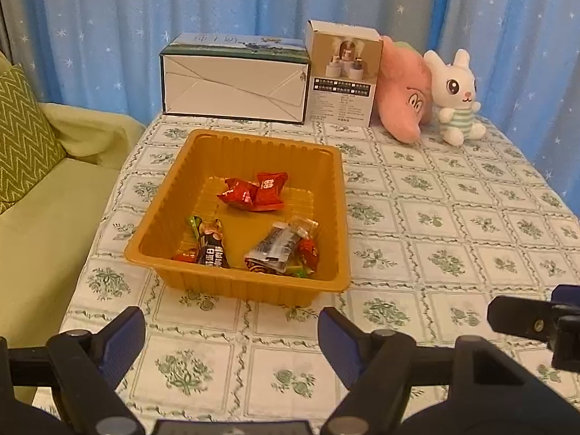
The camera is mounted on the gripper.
the white carton at column 235, row 80 is the destination; in depth from the camera, the orange tray at column 157, row 222 goes farther
the on-screen vertical direction for getting the snacks to the white carton at column 235, row 80 is up
With respect to the orange tray at column 157, row 222, the small box at column 343, row 71 is positioned to the right in the frame.
Camera depth of the small box at column 343, row 71 relative to the orange tray at column 157, row 222: farther.
